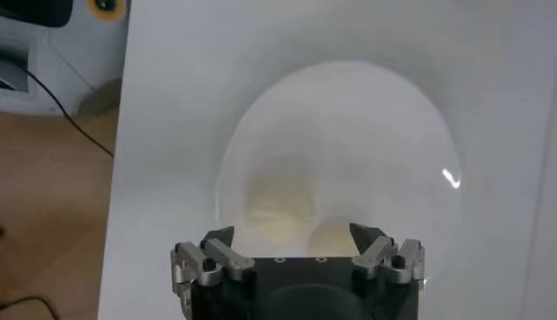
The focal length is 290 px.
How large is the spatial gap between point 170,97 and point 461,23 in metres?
0.392

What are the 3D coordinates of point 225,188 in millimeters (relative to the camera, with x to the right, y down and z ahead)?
(-59, 24, 307)

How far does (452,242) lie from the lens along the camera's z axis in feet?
1.295

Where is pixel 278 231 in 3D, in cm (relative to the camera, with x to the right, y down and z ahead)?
(-0.3, 7.8, 33.7)

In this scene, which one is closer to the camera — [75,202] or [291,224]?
[291,224]

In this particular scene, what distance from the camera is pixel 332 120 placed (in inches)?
13.46

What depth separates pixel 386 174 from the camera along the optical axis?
1.196 feet

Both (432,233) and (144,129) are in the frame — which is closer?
(144,129)

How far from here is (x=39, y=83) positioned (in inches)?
27.39

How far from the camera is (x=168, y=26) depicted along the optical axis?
0.304 meters

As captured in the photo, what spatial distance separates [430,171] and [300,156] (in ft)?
0.570

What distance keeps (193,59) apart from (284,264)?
24.7cm

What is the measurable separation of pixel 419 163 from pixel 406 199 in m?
0.050

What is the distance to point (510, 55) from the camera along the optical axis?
0.406m

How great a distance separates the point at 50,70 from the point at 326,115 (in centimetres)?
74.9

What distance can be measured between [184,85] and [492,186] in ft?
1.444

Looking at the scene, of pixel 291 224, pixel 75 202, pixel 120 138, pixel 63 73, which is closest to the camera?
pixel 120 138

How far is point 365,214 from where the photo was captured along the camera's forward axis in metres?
0.362

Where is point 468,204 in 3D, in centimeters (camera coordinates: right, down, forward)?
(26.7, 5.6, 40.4)

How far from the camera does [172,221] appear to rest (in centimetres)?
31.4

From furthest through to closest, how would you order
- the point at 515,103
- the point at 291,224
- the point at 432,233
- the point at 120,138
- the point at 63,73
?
1. the point at 63,73
2. the point at 515,103
3. the point at 432,233
4. the point at 291,224
5. the point at 120,138

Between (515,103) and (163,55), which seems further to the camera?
(515,103)

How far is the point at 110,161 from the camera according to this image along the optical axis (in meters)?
0.972
